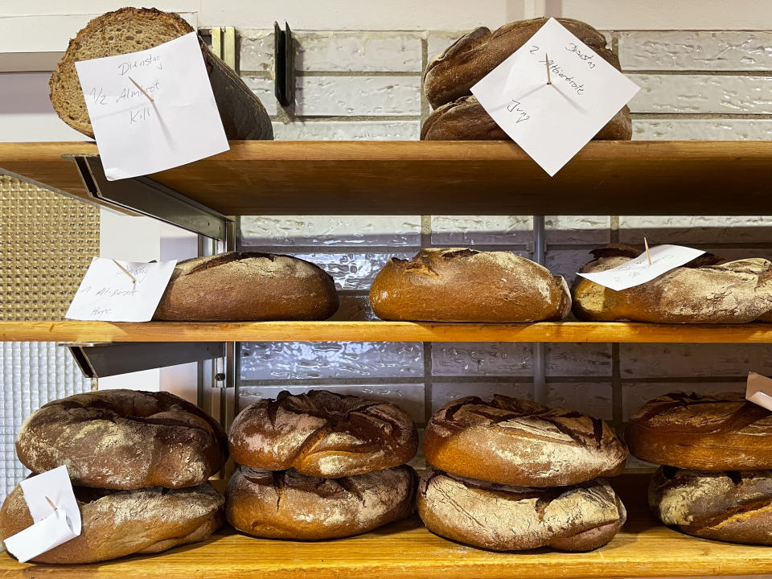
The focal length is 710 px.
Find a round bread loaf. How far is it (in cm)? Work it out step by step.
Pixel: (519, 513)
Opposite edges: (418, 507), (624, 521)
Size in pixels = sqrt((624 - 418)^2 + (521 - 507)^2) = 206 px
Real size ≈ 23.6 cm
Depth = focal length * real size / size in pixels = 710 * 23.6 / 206 = 81.3 cm
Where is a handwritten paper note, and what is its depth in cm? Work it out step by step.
Pixel: (556, 100)
Opposite edges: (486, 108), (629, 80)
Size in pixels = sqrt((629 - 486)^2 + (108 - 80)^2) = 146 px
Real size ≈ 16.0 cm
Depth = focal length * real size / size in pixels = 710 * 16.0 / 146 = 77.8 cm
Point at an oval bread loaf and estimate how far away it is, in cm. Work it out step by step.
Pixel: (468, 288)
Opposite edges: (371, 286), (568, 291)
Size in pixels = sqrt((568 - 371)^2 + (291 - 286)^2) = 197 px
Real size ≈ 22.2 cm
Depth = focal length * real size / size in pixels = 710 * 22.2 / 197 = 80.0 cm
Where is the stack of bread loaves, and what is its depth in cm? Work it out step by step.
Pixel: (520, 476)
Opposite edges: (427, 460), (613, 492)
Size in pixels = sqrt((613 - 427)^2 + (492 - 460)^2) = 189 px
Real size ≈ 21.9 cm
Depth = focal length * real size / size in pixels = 710 * 21.9 / 189 = 82.3 cm
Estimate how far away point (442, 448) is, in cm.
85.0
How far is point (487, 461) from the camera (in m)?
0.812
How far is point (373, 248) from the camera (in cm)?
111.4
